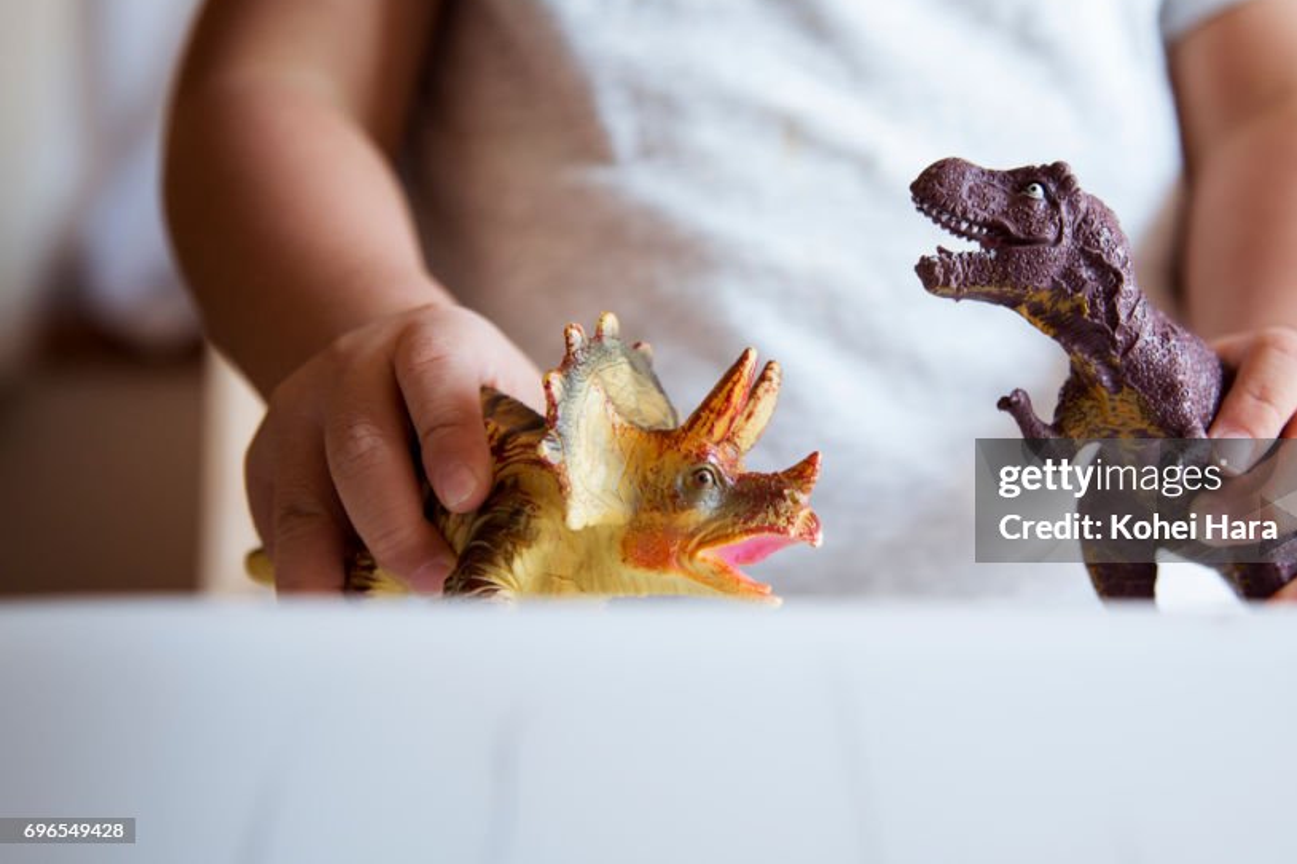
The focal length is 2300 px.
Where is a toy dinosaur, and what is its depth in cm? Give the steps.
Pixel: (619, 488)
Edges: (252, 558), (819, 455)
Size in the image = √((819 − 252)² + (558 − 455)²) = 576 px
True size ≈ 13.5 cm
Depth = focal length × true size ÷ size in the image = 2300 × 13.5 ÷ 576 = 53.9 cm
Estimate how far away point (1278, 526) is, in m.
0.56
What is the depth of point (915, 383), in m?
0.68
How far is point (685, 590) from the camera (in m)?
0.55
